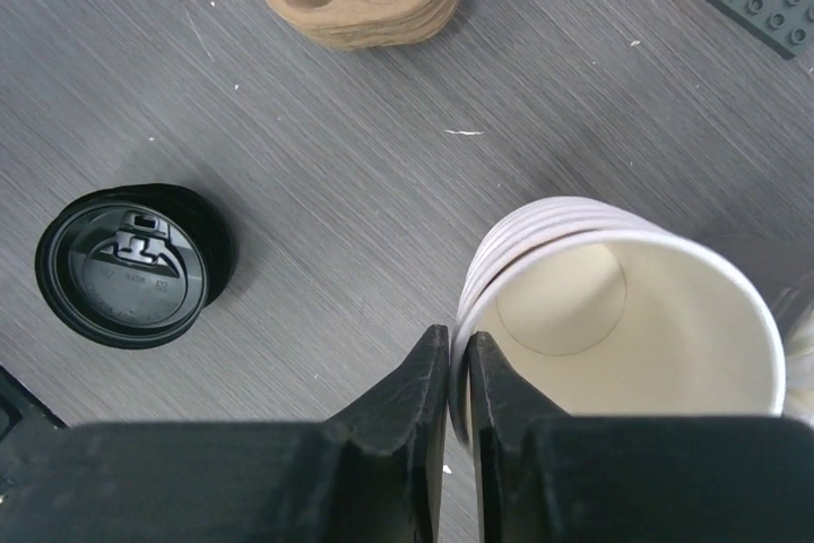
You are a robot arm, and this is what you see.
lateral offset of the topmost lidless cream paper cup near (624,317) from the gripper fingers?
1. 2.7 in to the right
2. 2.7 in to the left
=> 1. 2.7 in to the right
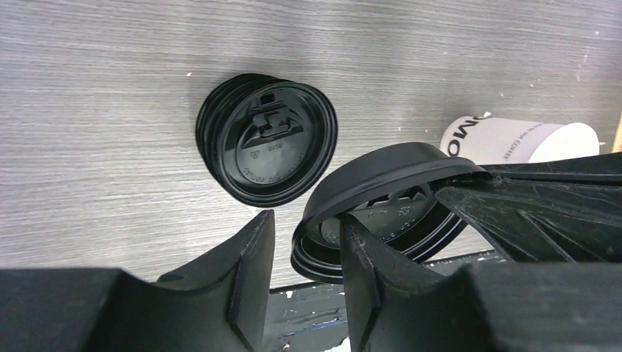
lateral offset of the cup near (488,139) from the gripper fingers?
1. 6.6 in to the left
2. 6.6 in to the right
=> 2. 6.6 in to the right
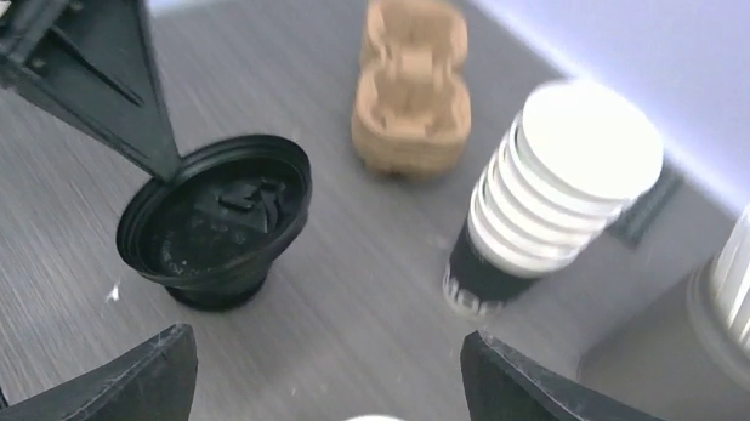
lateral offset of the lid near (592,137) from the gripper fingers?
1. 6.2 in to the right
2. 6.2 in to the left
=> 1. 6.2 in to the right
